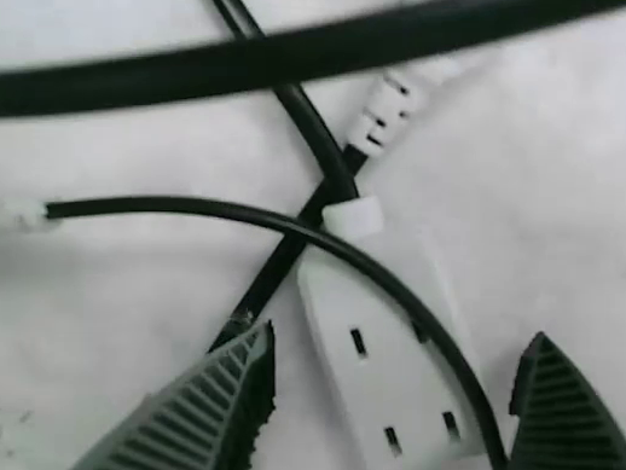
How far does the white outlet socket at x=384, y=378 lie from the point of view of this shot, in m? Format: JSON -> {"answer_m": 0.104}
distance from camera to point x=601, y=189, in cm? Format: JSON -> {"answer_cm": 11.4}
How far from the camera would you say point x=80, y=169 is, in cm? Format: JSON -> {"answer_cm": 11.7}
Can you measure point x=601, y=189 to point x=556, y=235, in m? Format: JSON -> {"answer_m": 0.013}
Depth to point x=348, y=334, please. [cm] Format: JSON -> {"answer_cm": 10.3}
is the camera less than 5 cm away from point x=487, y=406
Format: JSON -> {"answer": false}
